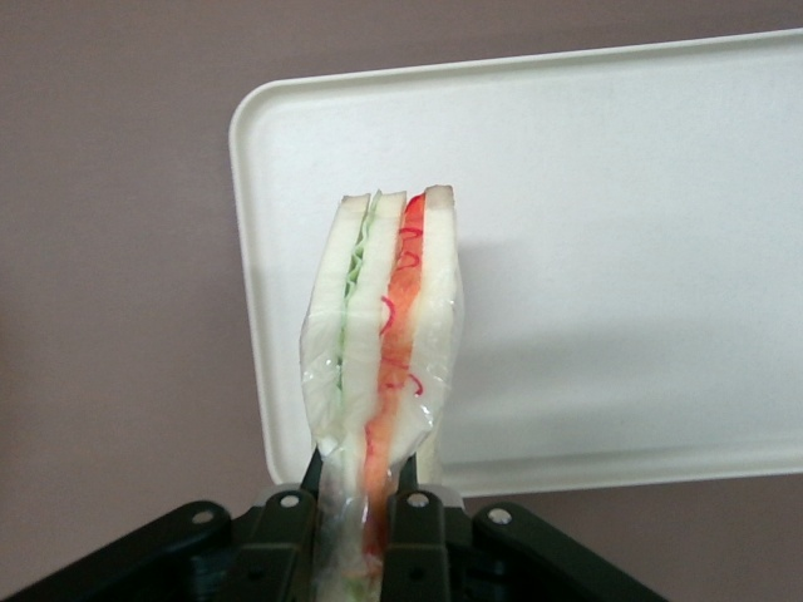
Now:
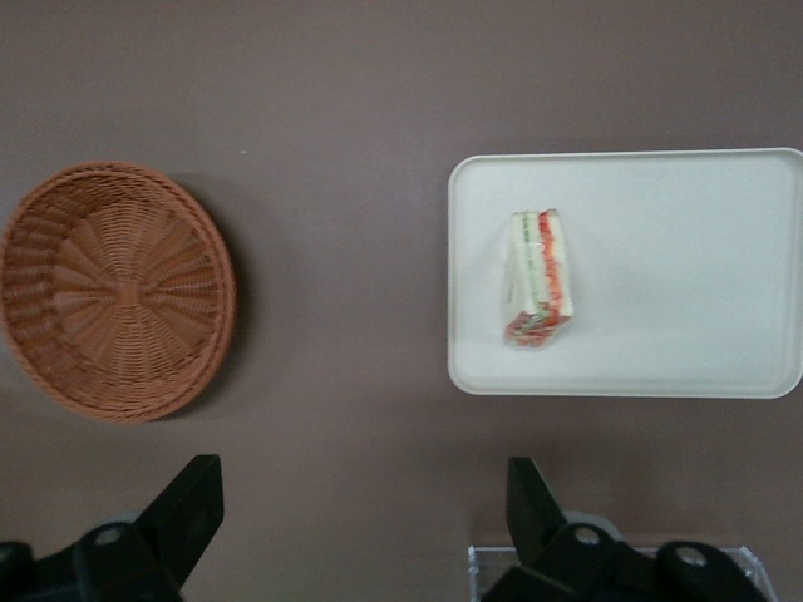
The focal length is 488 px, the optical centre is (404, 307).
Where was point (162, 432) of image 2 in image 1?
out of view
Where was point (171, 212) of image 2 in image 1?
out of view
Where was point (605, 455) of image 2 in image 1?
hidden
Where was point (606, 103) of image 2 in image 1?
out of view
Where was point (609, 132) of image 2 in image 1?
[510, 22]
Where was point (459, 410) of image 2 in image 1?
hidden
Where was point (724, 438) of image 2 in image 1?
[746, 541]
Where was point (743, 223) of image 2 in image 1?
[754, 172]
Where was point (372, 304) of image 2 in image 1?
[126, 362]
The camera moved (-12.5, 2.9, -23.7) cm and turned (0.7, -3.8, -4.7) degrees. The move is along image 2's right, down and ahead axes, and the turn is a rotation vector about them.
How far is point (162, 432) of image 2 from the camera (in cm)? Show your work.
Match in image 1: out of view, so can't triangulate
Estimated depth ≈ 60.4 cm
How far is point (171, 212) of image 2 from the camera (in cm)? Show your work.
Match in image 1: out of view, so can't triangulate
Estimated depth ≈ 56.2 cm
